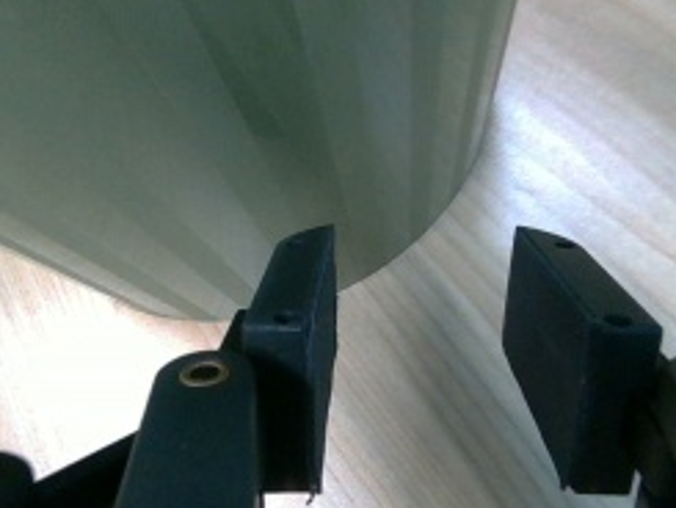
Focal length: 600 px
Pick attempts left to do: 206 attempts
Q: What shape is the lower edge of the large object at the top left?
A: Its lower edge is a smooth, rounded curve.
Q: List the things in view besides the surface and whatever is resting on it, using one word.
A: Gripper
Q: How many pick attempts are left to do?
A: 206 attempts
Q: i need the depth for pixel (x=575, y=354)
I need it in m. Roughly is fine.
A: I'd say 0.07 metres.
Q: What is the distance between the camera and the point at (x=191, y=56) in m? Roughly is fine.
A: Roughly 0.08 metres.
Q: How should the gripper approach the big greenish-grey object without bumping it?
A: Move in slowly with the jaws open and keep the left jaw clear of its side.
